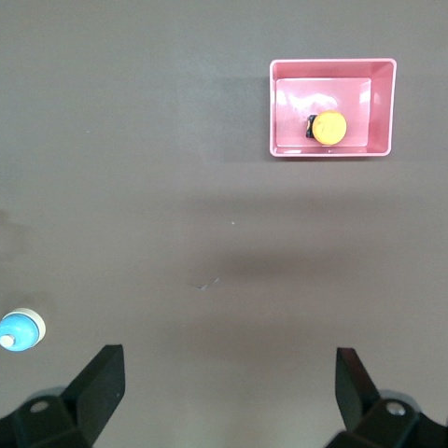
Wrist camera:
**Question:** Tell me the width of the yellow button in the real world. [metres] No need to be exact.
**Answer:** 0.04

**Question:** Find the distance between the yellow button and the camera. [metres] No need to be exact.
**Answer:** 0.41

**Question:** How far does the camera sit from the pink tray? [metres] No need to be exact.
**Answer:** 0.48

